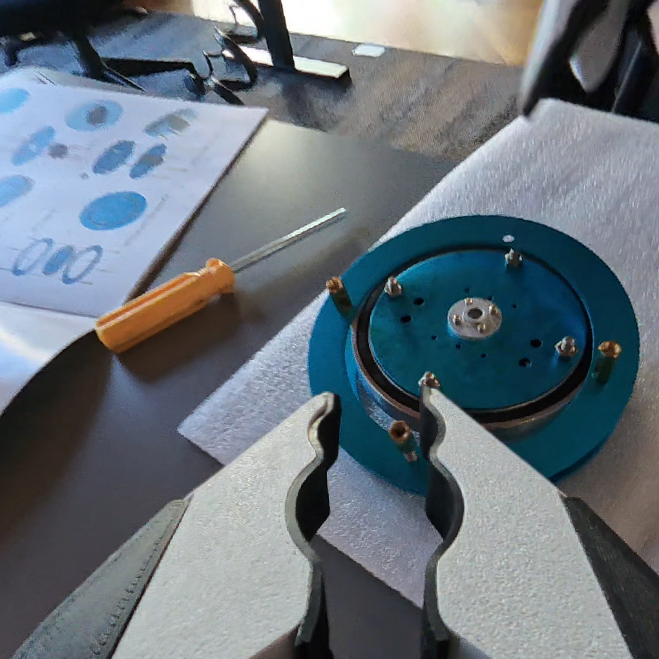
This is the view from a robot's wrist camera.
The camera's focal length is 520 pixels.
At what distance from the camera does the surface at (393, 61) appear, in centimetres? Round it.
About 219cm from the camera.
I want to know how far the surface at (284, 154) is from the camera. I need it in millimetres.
It's 372mm away.
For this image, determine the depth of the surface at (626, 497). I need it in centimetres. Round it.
Around 16cm.
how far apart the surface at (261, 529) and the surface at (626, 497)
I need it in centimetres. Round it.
I'd say 14cm.
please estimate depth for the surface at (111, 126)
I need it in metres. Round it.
Maybe 0.43m.
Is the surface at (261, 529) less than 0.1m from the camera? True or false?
true
